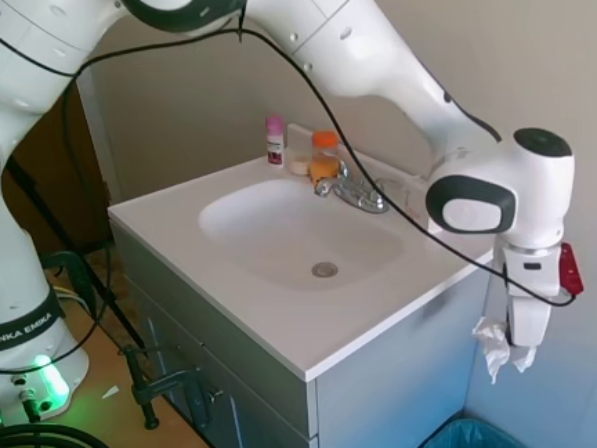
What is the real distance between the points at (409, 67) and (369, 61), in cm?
10.3
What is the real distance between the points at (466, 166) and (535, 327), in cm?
22.1
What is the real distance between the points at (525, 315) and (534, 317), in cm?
1.0
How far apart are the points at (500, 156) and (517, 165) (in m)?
0.022
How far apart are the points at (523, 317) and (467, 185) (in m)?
0.183
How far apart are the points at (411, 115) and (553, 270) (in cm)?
26.6
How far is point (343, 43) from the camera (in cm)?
53.0
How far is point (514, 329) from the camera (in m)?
0.694
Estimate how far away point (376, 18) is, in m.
0.540
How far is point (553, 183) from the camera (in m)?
0.622
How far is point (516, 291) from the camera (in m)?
0.669
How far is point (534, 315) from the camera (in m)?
0.679
